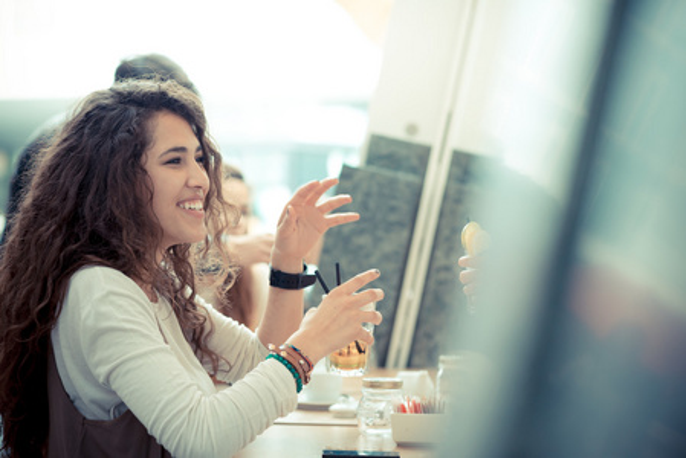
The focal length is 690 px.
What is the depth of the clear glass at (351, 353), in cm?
154.3
